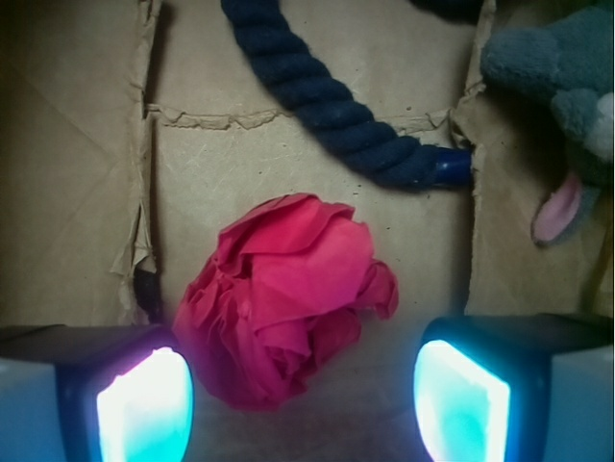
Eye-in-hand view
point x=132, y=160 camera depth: 10.0 cm
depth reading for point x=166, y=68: 10.1 cm
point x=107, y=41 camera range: 9.6 cm
